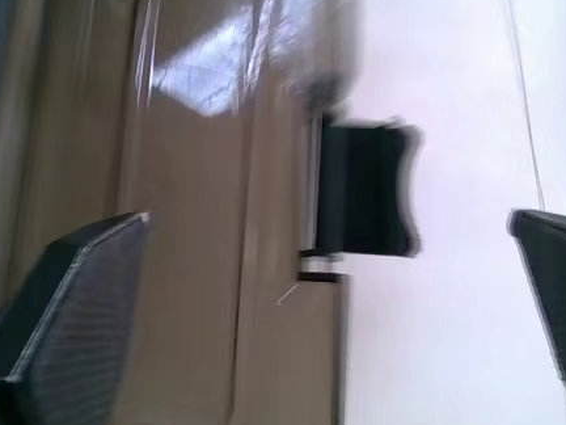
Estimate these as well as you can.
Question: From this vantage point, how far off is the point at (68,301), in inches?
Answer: 2.6 inches

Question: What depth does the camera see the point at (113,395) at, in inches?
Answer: 3.2 inches

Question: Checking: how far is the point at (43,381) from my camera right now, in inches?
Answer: 2.3 inches

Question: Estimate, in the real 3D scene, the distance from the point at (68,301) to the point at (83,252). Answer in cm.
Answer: 0.9 centimetres

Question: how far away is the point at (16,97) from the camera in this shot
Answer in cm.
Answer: 13.1 centimetres

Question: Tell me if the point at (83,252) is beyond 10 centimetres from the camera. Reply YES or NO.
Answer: NO

